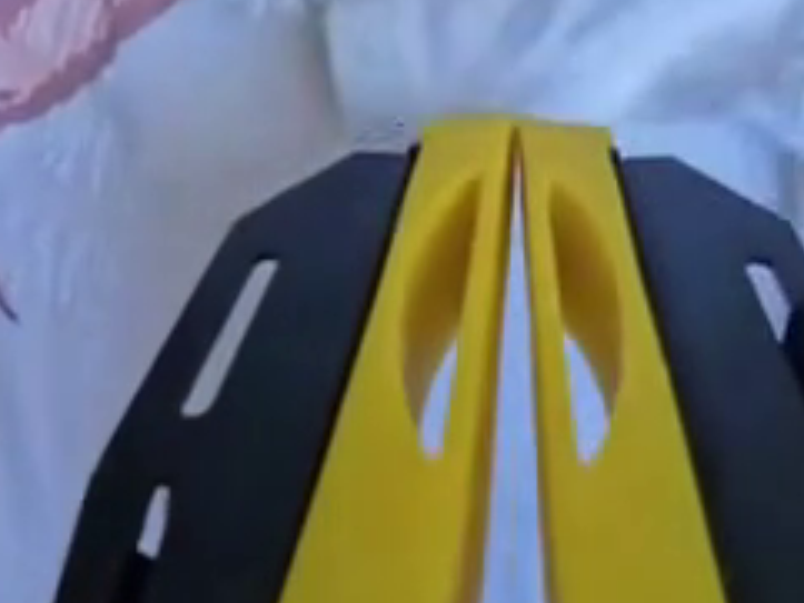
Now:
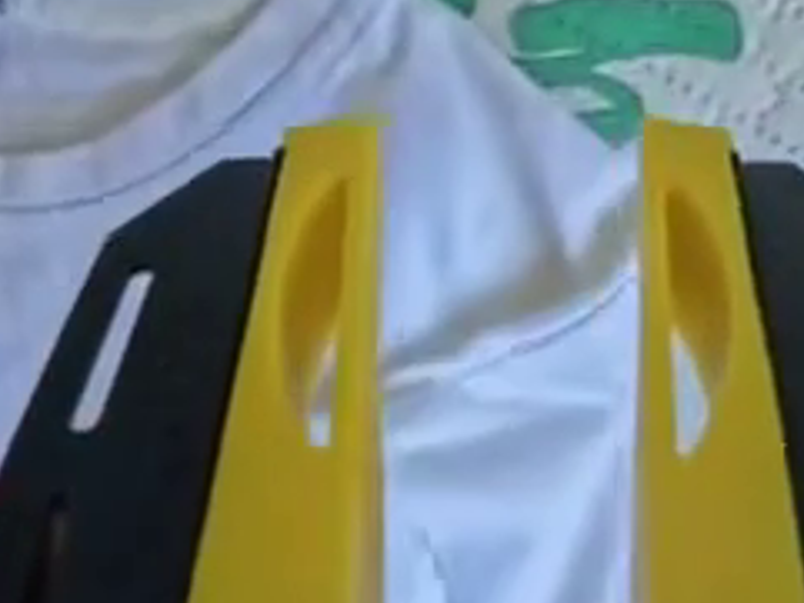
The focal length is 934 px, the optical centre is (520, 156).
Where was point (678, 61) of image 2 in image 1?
out of view
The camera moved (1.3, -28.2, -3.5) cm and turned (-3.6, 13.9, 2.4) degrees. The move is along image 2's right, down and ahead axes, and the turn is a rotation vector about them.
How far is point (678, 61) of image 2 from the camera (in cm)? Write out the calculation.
In image 1: out of view, so can't triangulate
Depth by eye: about 18.5 cm
